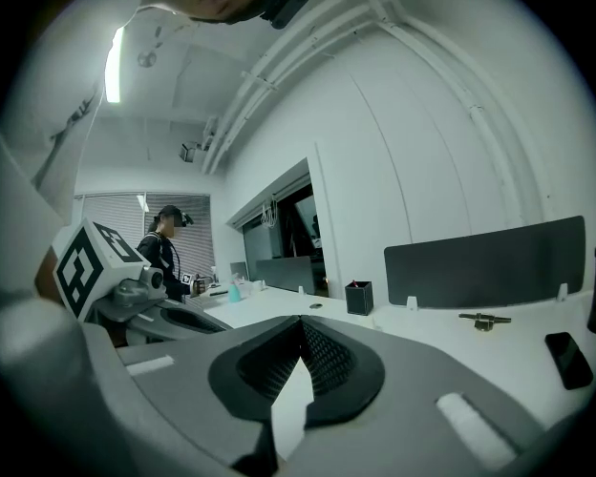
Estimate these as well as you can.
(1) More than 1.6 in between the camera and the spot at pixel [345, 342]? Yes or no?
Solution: yes
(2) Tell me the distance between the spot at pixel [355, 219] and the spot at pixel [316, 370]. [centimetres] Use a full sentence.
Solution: The spot at pixel [355, 219] and the spot at pixel [316, 370] sit about 83.5 cm from each other.
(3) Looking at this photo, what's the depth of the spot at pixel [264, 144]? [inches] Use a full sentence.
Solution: The spot at pixel [264, 144] sits 61.3 in from the camera.
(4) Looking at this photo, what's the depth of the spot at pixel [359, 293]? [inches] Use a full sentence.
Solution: The spot at pixel [359, 293] lies at roughly 19.4 in from the camera.
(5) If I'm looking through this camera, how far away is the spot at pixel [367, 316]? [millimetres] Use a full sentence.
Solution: The camera sees the spot at pixel [367, 316] at a depth of 469 mm.
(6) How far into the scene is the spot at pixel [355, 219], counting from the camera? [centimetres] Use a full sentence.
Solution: The spot at pixel [355, 219] appears at a camera distance of 81.8 cm.
